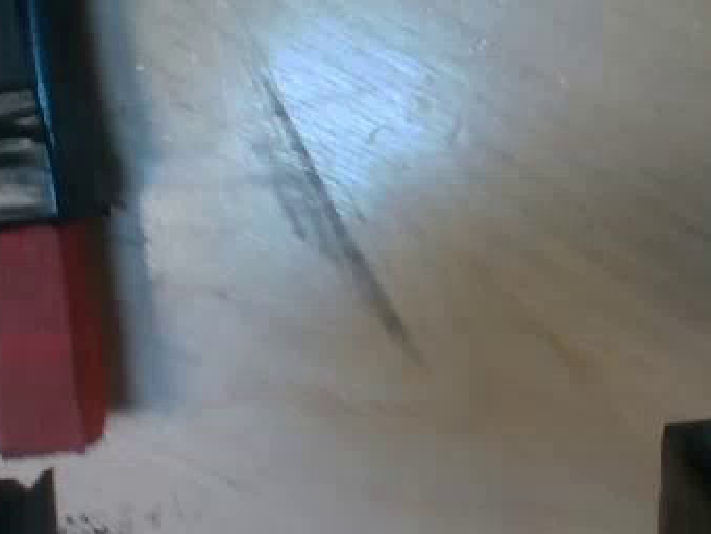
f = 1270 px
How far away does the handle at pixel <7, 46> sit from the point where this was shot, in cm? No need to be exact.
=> About 25 cm
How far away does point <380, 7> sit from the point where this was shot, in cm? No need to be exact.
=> About 27 cm
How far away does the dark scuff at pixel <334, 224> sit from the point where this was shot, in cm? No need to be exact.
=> About 27 cm
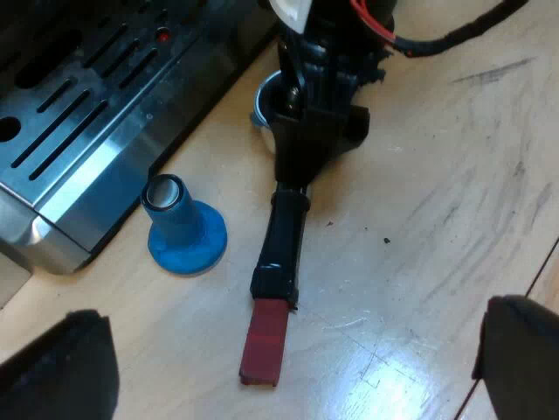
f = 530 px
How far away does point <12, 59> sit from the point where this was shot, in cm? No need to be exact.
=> About 35 cm
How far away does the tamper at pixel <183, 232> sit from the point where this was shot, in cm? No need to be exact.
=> About 31 cm
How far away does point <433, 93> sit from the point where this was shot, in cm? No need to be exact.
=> About 39 cm
